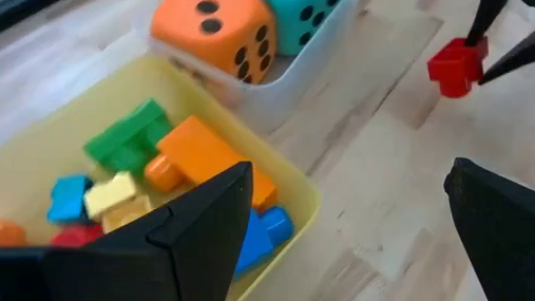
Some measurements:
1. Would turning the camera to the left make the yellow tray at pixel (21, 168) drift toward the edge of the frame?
no
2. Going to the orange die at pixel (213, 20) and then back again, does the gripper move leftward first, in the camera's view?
yes
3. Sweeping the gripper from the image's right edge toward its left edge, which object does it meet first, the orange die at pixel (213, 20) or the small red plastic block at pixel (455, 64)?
the small red plastic block
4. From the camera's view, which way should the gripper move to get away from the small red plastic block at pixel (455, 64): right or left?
left
